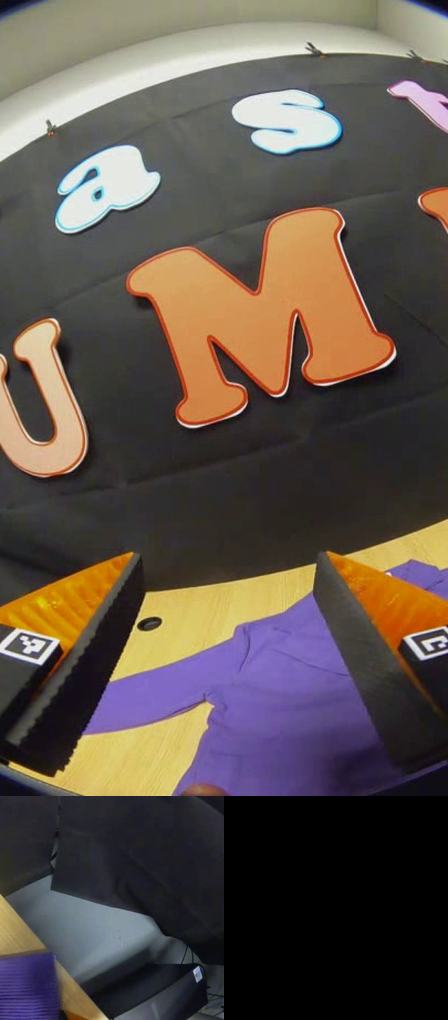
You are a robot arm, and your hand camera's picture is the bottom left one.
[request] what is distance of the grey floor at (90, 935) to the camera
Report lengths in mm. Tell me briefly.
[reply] It's about 972 mm away.
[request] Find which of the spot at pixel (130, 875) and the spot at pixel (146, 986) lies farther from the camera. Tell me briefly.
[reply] The spot at pixel (130, 875) is further away.
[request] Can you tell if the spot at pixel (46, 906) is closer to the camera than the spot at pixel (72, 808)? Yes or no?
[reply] no
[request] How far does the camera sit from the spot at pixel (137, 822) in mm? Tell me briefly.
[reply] 553 mm from the camera.
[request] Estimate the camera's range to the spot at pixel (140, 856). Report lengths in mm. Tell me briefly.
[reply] It's about 679 mm away.
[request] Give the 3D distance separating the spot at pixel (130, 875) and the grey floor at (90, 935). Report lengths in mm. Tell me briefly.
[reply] That's roughly 400 mm.
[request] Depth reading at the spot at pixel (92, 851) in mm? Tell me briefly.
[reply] It's 757 mm away.
